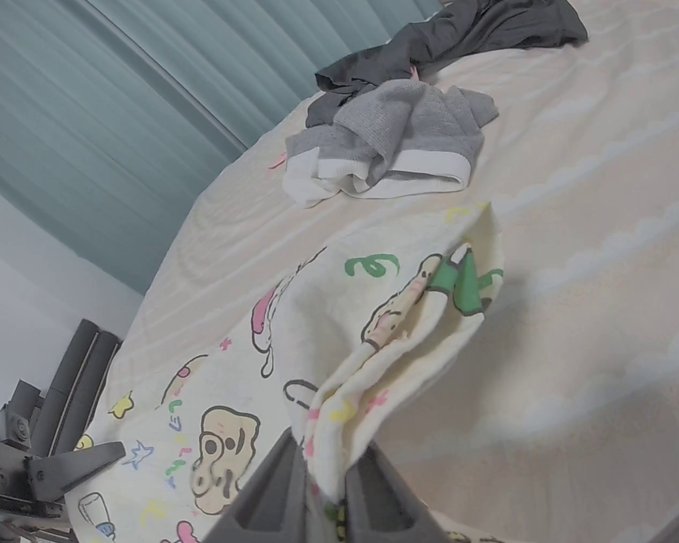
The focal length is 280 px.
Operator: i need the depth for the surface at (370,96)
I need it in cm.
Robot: 28.5 centimetres.
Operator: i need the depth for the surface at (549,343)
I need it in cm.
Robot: 13.4 centimetres.
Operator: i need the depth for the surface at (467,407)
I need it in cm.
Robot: 14.1 centimetres.
